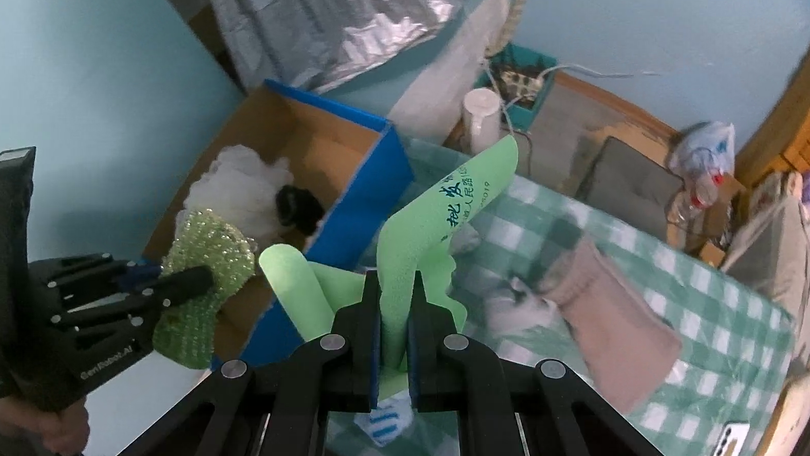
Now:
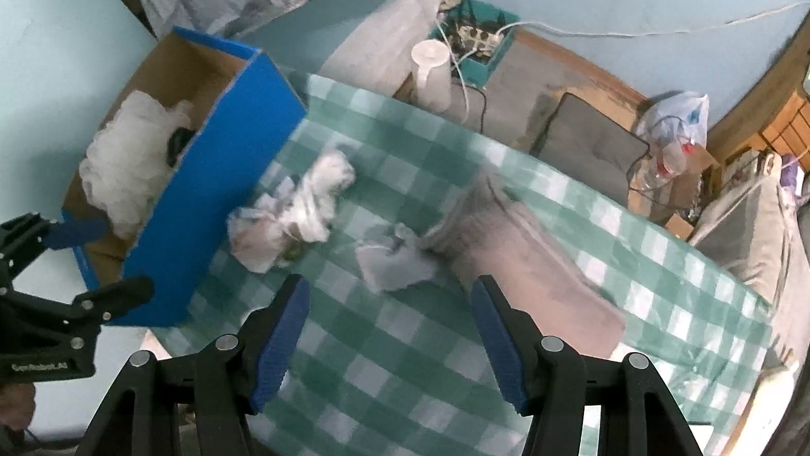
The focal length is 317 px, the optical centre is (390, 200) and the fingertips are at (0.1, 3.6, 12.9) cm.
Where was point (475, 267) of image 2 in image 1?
[580, 311]
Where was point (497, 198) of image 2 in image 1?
[595, 255]
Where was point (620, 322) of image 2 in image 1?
[678, 343]
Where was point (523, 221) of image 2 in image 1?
[612, 272]
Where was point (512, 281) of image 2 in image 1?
[606, 319]
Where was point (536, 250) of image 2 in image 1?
[622, 293]
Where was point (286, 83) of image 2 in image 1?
[403, 151]
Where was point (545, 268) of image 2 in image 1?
[628, 307]
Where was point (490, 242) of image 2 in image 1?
[592, 291]
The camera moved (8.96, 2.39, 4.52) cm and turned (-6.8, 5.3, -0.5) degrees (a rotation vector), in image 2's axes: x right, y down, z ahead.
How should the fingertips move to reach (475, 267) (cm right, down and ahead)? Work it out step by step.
Match in image 1: (580, 311)
Lens distortion: too large to triangulate
Depth: about 21.6 cm
Right of the camera: about 6.0 cm
Down from the camera: about 4.8 cm
Offset = (right, down, depth) - fingertips = (6.0, 4.8, 21.6) - (0.1, 3.6, 12.9) = (5.9, 1.2, 8.7) cm
Between the fingers? no
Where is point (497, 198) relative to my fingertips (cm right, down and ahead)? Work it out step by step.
Match in image 1: (595, 255)
Lens distortion: too large to triangulate
Depth: about 22.8 cm
Right of the camera: about 8.0 cm
Down from the camera: about -0.2 cm
Offset = (right, down, depth) - fingertips = (8.0, -0.2, 22.8) - (0.1, 3.6, 12.9) = (7.9, -3.8, 9.9) cm
Between the fingers? no
